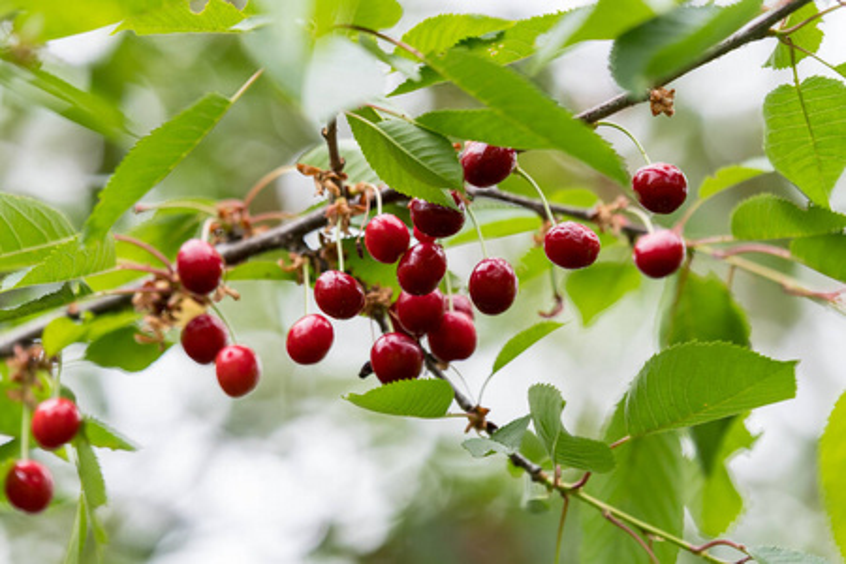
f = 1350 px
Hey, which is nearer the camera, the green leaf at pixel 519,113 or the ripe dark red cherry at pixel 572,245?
green leaf
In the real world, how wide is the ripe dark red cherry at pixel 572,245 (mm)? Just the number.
21
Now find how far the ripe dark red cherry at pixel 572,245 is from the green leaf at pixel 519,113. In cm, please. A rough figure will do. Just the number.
12
